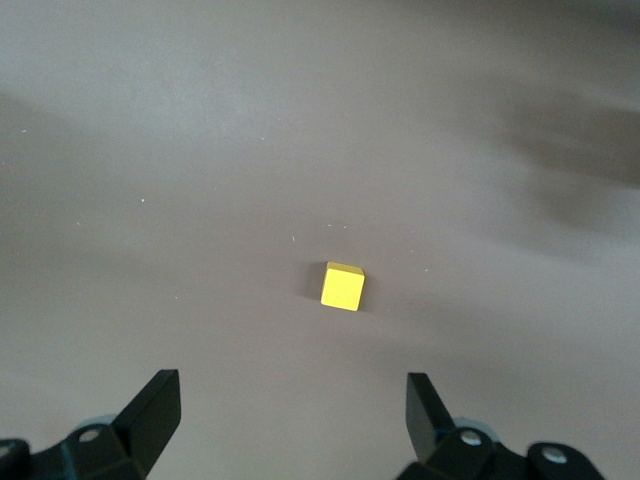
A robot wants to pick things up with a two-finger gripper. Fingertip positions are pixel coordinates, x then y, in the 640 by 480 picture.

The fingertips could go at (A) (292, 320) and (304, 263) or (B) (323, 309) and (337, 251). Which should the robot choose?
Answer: B

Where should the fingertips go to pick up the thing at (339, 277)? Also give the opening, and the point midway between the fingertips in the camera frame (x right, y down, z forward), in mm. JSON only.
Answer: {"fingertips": [[317, 278], [366, 288]], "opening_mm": 70, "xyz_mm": [27, 58, 539]}

